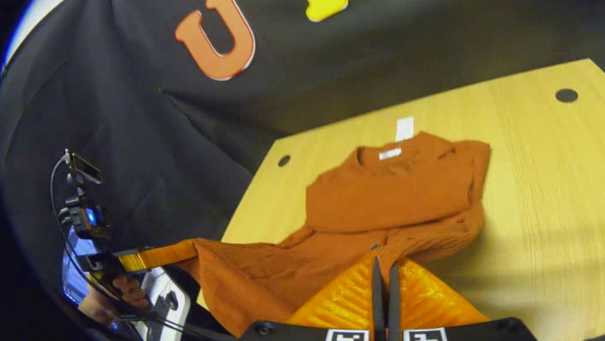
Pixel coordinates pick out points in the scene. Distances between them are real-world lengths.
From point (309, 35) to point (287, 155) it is 47.7 centimeters.
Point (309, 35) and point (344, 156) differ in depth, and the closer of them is point (309, 35).
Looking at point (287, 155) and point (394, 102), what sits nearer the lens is point (394, 102).
